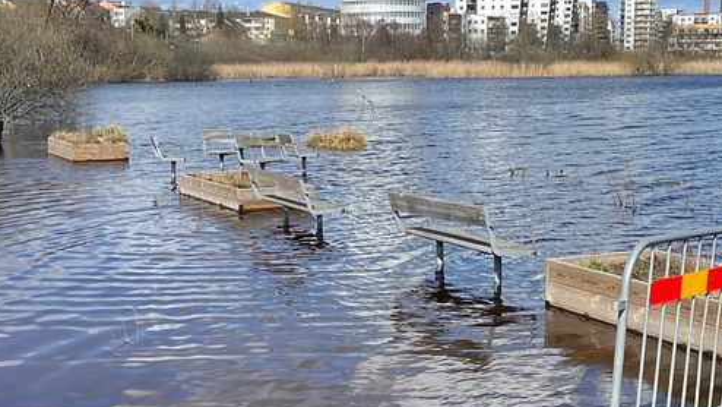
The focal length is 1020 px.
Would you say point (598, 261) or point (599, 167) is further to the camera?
point (599, 167)

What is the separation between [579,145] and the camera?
102 ft

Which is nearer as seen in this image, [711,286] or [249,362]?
[711,286]

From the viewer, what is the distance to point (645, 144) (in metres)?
31.6

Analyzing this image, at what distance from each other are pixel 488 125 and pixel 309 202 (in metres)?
26.9

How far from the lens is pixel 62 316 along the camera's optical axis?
33.2 feet

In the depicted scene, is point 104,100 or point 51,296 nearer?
point 51,296

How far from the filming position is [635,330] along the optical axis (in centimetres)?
922

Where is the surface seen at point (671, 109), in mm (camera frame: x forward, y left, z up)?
(50378, -15571, 4719)

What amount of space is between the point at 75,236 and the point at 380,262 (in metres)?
4.51

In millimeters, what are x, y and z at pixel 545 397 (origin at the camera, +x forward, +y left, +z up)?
(7809, -1417, -1480)

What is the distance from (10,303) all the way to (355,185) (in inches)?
457

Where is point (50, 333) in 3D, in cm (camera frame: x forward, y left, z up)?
(954, 283, -118)

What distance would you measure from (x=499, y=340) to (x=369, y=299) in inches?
76.1

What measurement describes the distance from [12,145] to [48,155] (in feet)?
12.1

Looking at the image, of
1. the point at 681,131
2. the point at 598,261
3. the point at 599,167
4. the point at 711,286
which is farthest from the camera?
the point at 681,131

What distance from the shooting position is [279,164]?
1020 inches

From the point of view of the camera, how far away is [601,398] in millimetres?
7764

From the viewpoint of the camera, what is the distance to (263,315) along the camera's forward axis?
10.2 metres

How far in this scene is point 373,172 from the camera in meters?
24.2

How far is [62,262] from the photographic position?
41.7 feet

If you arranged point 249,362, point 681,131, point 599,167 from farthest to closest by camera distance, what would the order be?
point 681,131
point 599,167
point 249,362

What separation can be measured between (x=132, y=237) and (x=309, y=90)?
6305 cm
